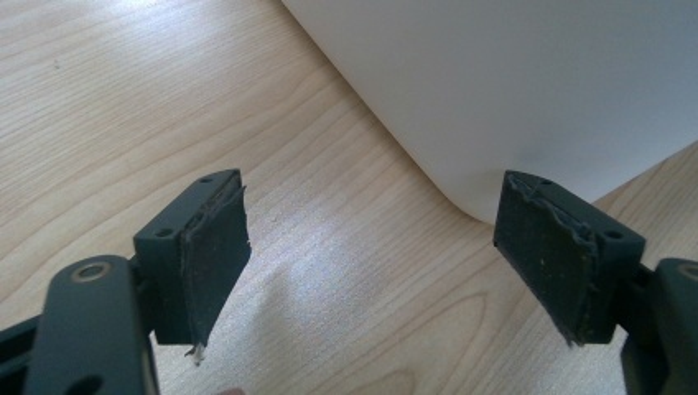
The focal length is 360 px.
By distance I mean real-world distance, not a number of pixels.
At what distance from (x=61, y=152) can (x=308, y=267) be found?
122 millimetres

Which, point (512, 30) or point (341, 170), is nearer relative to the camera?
point (512, 30)

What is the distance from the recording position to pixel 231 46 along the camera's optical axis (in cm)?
19.1

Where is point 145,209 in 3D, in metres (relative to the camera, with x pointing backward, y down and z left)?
(-0.149, 0.005, 0.085)

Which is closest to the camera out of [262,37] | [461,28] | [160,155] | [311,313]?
[461,28]

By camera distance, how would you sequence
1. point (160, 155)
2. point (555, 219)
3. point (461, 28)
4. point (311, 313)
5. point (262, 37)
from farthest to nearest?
point (262, 37) → point (160, 155) → point (311, 313) → point (461, 28) → point (555, 219)

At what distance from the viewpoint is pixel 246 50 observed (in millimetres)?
191

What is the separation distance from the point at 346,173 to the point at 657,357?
0.12 meters

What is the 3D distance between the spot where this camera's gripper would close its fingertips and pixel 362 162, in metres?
0.06

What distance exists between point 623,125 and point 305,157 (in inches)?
4.58

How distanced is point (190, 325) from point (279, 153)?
0.10 meters

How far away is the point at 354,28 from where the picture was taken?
5.97 inches

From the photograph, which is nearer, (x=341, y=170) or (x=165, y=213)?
(x=165, y=213)

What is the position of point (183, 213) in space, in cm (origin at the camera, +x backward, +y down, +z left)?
(-8.0, 0.3, 3.7)

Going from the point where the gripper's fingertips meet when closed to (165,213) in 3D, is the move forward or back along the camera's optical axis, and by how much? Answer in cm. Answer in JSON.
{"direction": "back", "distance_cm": 2.7}

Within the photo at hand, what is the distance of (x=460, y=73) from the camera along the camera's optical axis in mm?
118

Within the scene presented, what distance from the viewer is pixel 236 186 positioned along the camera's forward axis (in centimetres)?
10.1

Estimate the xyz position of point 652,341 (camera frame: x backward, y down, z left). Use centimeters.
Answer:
(-6.3, 2.6, -5.4)

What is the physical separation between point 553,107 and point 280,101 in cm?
12.2

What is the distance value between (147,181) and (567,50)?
159 millimetres

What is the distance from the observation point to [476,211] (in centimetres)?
14.6

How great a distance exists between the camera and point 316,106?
6.99 inches

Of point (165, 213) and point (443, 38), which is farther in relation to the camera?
point (443, 38)

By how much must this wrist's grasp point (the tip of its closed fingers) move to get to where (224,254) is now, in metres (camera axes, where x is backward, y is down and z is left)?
(0.016, 0.019, 0.037)

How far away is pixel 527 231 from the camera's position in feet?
0.30

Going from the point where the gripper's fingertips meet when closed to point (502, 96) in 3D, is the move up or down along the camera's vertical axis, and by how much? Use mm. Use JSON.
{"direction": "up", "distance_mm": 26}

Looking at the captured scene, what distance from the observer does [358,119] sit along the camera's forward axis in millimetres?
176
